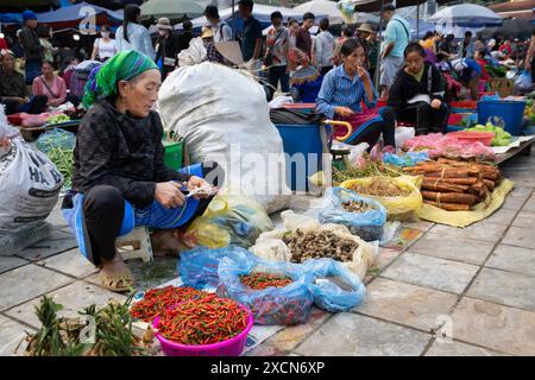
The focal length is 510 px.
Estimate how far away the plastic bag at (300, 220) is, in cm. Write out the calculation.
Opposite edges: (282, 223), (320, 223)
Real span ≈ 26.3 cm
Span in the image = 320 - 282 = 38 px
Distance = focal length * real span / span in the image = 510 * 26.3 / 38 = 353.0 cm
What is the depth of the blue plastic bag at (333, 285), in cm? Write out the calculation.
Opposite edges: (308, 285), (364, 285)
Real span ≈ 29.3 cm
Span in the image = 364 - 308 = 56 px
Distance = focal length * real span / span in the image = 510 * 29.3 / 56 = 266.8 cm
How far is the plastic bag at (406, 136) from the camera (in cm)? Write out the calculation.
Opposite edges: (401, 126), (401, 146)
Real span ≈ 23.8 cm
Span in the image = 146 - 126 = 20 px
Distance = focal length * real span / span in the image = 510 * 23.8 / 20 = 606.9 cm
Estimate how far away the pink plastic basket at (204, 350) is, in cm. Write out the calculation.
Opposite edges: (162, 352), (253, 320)
Real span ≈ 37.1 cm
Span in the image = sqrt((253 - 162)^2 + (352 - 320)^2) = 96 px
Distance = focal length * real span / span in the image = 510 * 37.1 / 96 = 197.1 cm
